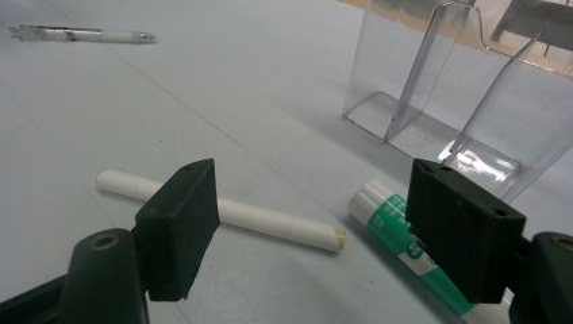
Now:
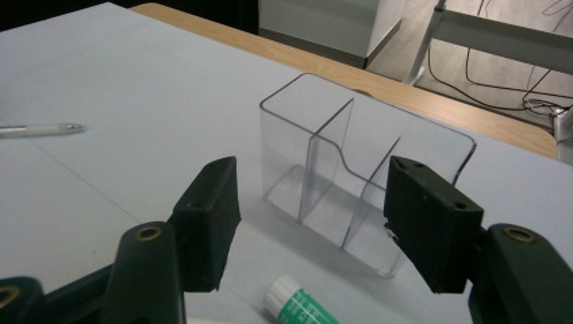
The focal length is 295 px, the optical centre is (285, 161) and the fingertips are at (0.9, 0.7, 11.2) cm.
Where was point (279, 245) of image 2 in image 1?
[361, 161]
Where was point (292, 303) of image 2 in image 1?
[388, 206]
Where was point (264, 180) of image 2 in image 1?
[345, 102]
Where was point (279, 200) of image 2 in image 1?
[360, 120]
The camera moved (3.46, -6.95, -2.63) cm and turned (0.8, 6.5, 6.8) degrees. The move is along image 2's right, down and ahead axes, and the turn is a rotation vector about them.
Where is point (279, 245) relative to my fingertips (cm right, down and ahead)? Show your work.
Match in image 1: (361, 161)
Lens distortion: small
With the camera's turn undone = (361, 161) rotated by (-0.8, -6.5, -6.8) degrees = (326, 158)
Shift in y = 158 - 245 = -87 px
Pixels from centre = 158 - 161 = -3 px
Depth = (focal length · move down - pixels from centre · move ahead) / shift = (295 · (-6.95) - (-3) · (-2.63)) / (-87) = (-2050.25 - 7.89) / (-87) = -2058.14 / (-87) = 23.7 cm
Right of the camera = (x - centre x) · depth / focal length = (279 - 285) · 23.7 / 295 = -0.5 cm
Down from the camera = (y - centre y) · depth / focal length = (245 - 161) · 23.7 / 295 = 6.7 cm
From the fingertips = (right, down, depth) - fingertips = (-0.5, 6.7, 23.7) - (0.9, 0.7, 11.2) = (-1.4, 6.0, 12.5) cm
Between the fingers? no
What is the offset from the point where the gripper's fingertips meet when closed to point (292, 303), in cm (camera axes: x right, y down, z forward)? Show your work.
Match in image 1: (388, 206)
Lens distortion: small
With the camera's turn undone = (388, 206) rotated by (-0.8, -6.5, -6.8) degrees = (357, 198)
Shift in y = 198 - 303 = -105 px
Pixels from centre = 198 - 161 = 37 px
Depth = (focal length · move down - pixels from centre · move ahead) / shift = (295 · (-6.95) - 37 · (-2.63)) / (-105) = (-2050.25 - (-97.31)) / (-105) = -1952.94 / (-105) = 18.6 cm
Right of the camera = (x - centre x) · depth / focal length = (292 - 285) · 18.6 / 295 = 0.4 cm
Down from the camera = (y - centre y) · depth / focal length = (303 - 161) · 18.6 / 295 = 9.0 cm
From the fingertips = (right, down, depth) - fingertips = (0.4, 9.0, 18.6) - (0.9, 0.7, 11.2) = (-0.5, 8.3, 7.4) cm
Between the fingers? no
